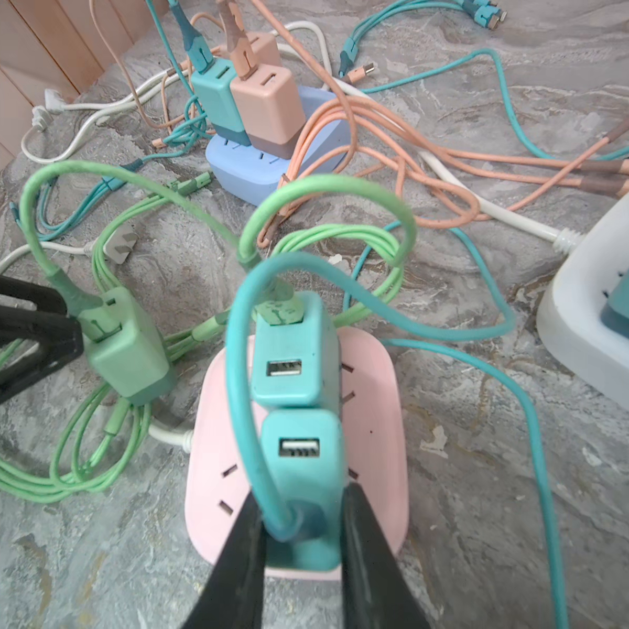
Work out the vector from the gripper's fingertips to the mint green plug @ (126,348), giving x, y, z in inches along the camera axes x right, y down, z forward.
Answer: (-3.0, -1.3, 2.7)
